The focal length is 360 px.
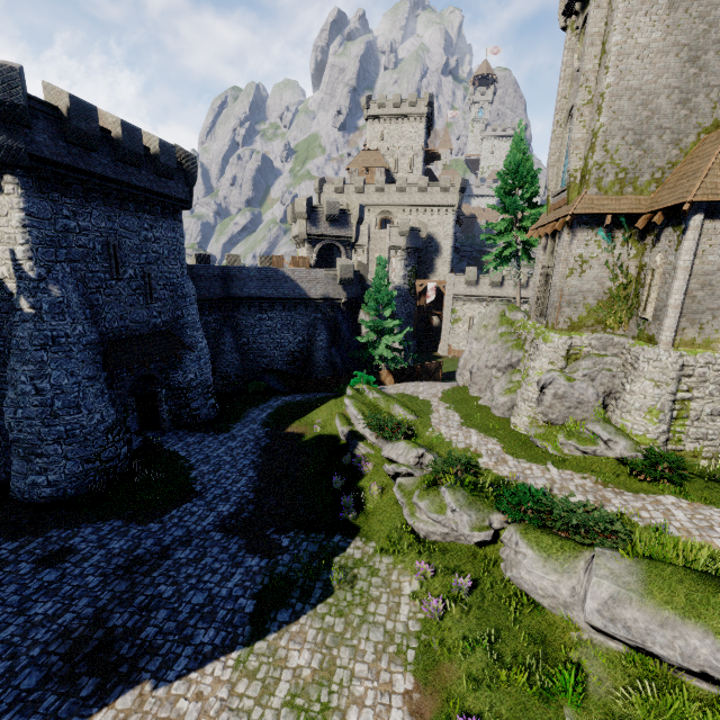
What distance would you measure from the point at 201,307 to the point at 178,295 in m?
5.11

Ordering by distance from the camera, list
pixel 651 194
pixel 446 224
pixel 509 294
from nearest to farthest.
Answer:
1. pixel 651 194
2. pixel 509 294
3. pixel 446 224

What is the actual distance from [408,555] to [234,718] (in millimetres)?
6570

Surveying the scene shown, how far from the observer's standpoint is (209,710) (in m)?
8.31

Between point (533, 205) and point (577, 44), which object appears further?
point (533, 205)

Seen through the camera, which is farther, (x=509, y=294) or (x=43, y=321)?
(x=509, y=294)

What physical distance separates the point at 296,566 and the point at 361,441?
830 cm

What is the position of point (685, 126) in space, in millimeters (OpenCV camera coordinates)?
(14115, -10117, 15602)

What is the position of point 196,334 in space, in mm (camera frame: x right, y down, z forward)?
(-11090, -1715, 24391)

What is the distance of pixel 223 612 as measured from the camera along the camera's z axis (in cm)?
1068

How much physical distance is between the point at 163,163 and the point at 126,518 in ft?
59.7

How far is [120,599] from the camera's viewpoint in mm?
11164

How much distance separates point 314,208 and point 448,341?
24.5 metres

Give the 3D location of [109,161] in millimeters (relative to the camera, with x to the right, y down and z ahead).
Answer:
(-11972, -9497, 17219)

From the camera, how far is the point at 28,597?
448 inches

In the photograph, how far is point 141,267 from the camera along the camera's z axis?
20.2 meters

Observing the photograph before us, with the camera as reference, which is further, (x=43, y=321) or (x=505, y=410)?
(x=505, y=410)

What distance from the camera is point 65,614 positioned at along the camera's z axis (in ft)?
35.3

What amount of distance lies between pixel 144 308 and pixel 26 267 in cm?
609

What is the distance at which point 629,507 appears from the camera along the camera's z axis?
1192 centimetres

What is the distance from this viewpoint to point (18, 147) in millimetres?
13461

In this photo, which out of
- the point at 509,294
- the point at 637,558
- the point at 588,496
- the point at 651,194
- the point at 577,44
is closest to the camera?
the point at 637,558

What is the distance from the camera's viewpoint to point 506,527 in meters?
12.7
